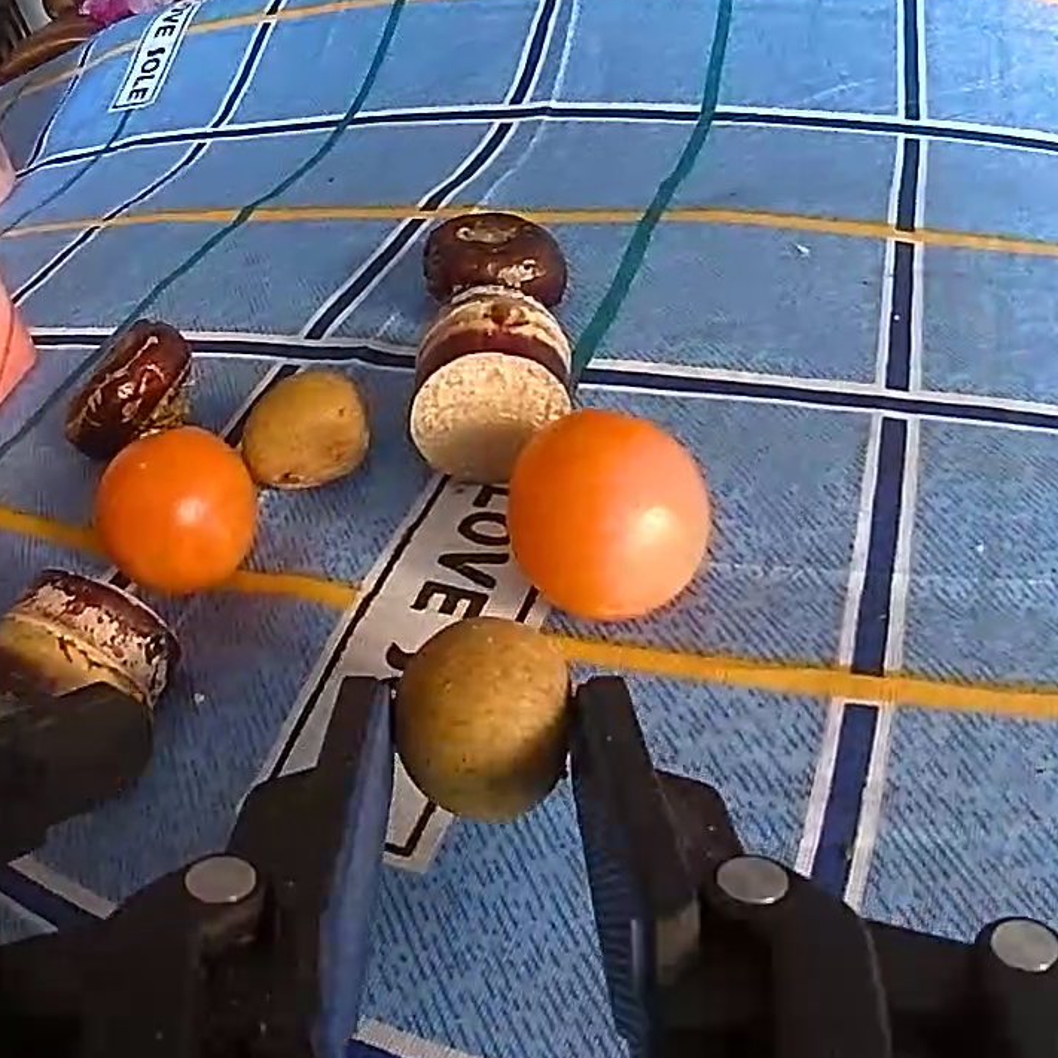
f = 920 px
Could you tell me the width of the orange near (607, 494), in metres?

0.034

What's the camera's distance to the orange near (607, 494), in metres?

0.150

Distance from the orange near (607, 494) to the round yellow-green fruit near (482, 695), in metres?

0.050

